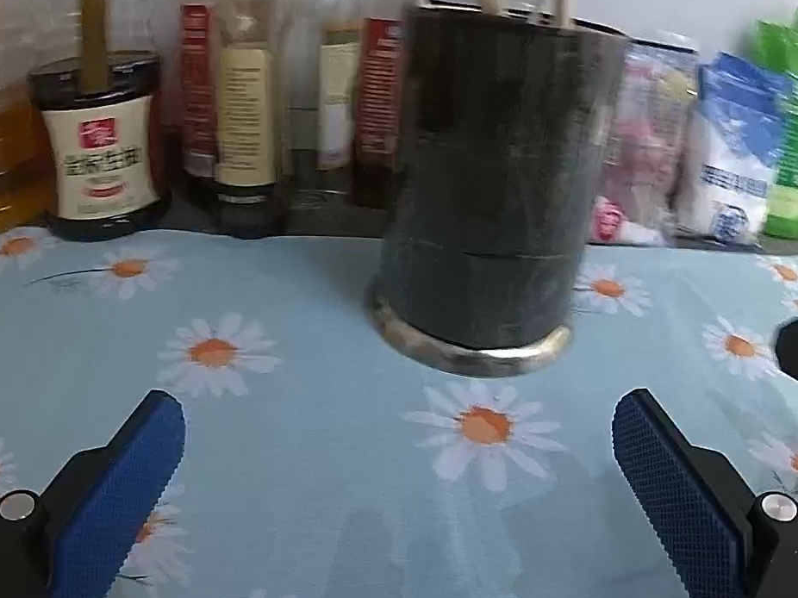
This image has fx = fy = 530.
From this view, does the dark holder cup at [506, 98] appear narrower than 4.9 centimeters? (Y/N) N.
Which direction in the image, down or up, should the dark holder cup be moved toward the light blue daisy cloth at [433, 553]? Down.
